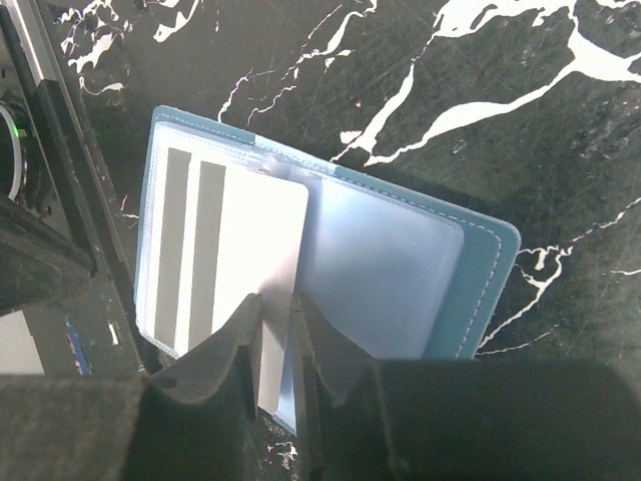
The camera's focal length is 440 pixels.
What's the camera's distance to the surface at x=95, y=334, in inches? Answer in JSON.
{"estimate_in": 10.3}

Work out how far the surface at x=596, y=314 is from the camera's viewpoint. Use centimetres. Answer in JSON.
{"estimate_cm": 11.8}

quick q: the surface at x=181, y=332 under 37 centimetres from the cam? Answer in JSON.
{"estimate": true}

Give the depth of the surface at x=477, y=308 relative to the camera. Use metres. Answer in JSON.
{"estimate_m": 0.132}

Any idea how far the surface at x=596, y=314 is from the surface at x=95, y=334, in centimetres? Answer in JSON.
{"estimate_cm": 26.0}

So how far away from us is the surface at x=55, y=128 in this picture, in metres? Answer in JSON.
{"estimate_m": 0.250}

